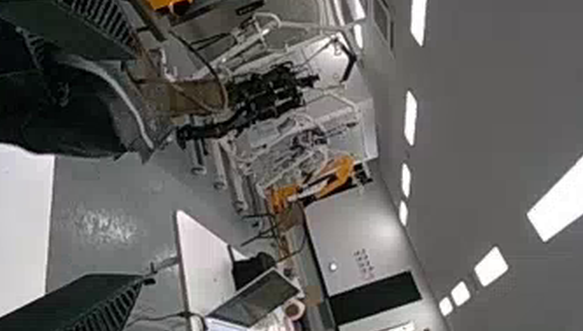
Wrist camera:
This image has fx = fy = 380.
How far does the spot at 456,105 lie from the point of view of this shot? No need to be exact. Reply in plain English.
About 4.2m.

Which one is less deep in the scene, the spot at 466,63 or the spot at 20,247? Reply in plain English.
The spot at 20,247 is nearer.

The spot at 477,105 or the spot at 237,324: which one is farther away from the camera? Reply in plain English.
It's the spot at 477,105.

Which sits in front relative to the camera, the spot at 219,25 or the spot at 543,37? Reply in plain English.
It's the spot at 543,37.

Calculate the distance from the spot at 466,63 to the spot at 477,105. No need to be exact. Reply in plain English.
They're about 0.4m apart.

